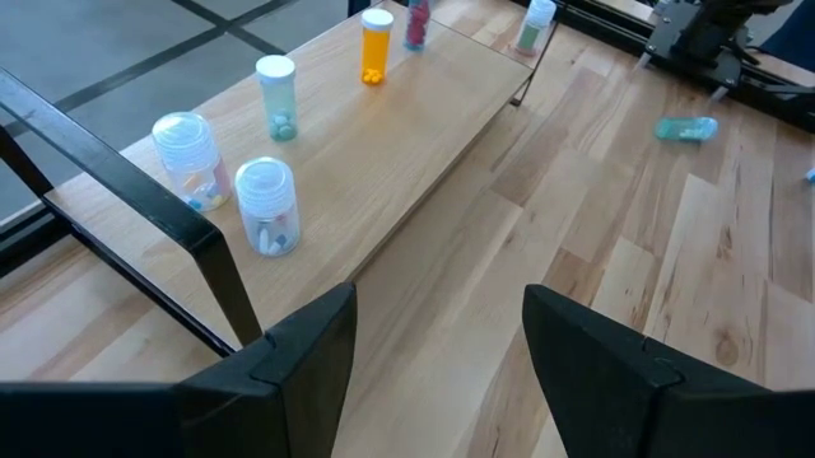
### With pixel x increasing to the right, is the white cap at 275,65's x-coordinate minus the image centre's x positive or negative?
negative

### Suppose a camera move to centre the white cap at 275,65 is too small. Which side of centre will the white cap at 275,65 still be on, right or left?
left

